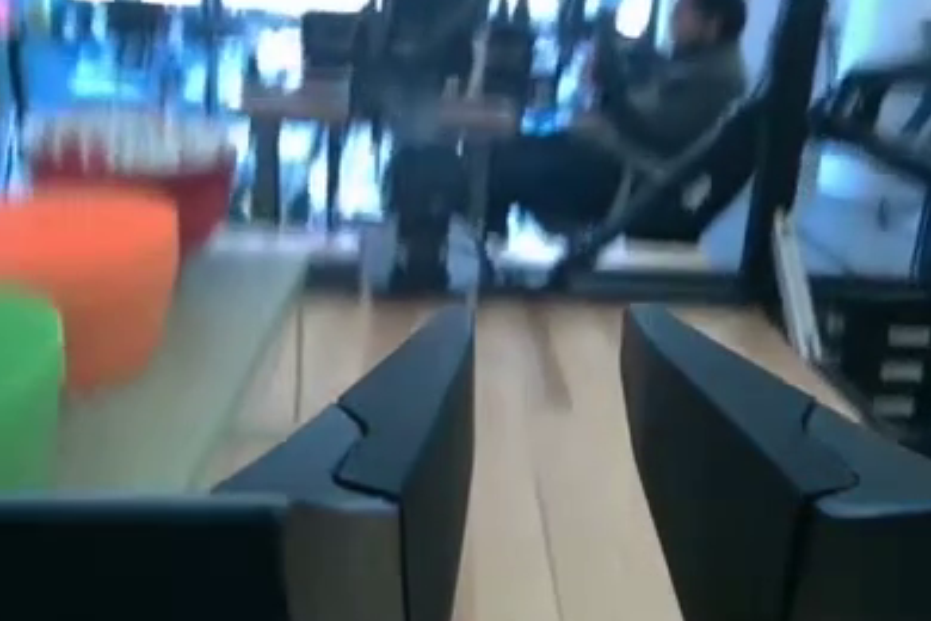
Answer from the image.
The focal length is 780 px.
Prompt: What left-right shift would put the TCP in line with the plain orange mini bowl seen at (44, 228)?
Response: It comes to 9.2 in to the left.

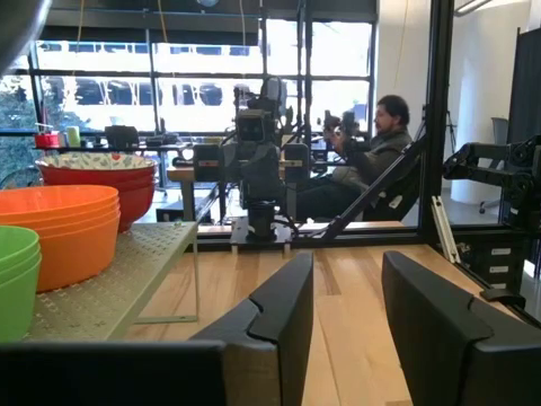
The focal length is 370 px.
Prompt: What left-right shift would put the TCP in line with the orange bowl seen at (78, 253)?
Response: It comes to 8.0 in to the left.

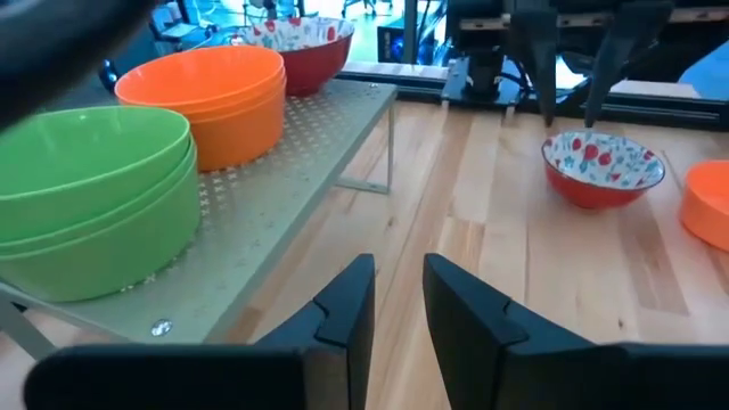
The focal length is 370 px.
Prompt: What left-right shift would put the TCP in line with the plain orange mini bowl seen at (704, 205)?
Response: It comes to 12.7 in to the right.

